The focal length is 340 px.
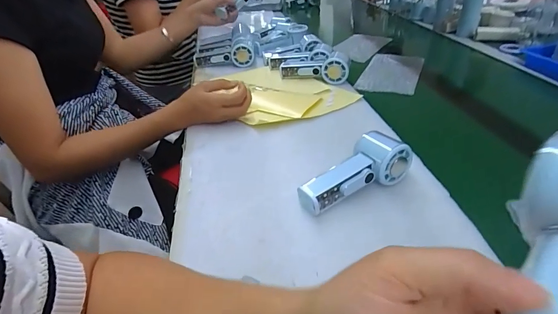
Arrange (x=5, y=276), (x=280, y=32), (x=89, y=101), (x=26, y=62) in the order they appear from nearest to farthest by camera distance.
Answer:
(x=5, y=276)
(x=26, y=62)
(x=89, y=101)
(x=280, y=32)

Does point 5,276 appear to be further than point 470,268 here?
Yes

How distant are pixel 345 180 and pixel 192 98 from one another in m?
0.313

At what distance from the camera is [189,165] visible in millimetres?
522

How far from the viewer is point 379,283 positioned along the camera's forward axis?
142 mm

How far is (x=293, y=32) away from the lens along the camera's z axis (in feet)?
3.263

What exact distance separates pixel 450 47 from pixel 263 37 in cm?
61.9

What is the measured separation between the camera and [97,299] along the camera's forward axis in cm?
26.7

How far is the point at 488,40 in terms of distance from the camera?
3.295ft

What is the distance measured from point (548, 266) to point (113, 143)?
2.013 ft

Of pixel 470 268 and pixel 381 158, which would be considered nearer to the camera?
pixel 470 268

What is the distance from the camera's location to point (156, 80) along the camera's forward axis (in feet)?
3.931

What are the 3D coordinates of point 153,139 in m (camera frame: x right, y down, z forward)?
(-0.228, -0.033, 0.628)

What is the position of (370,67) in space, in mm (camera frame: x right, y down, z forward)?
(236, -231, 885)

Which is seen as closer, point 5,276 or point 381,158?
point 5,276

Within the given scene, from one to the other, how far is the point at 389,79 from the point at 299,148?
36.5 cm

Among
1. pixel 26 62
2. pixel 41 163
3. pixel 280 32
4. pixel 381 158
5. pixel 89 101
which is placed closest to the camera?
pixel 381 158

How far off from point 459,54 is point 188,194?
100.2 cm

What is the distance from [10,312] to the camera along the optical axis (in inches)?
7.83

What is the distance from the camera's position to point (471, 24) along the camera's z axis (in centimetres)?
103.4

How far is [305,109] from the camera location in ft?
2.128

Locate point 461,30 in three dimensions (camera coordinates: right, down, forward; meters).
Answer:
(0.565, -0.391, 1.065)

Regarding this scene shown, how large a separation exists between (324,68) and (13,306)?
2.234ft
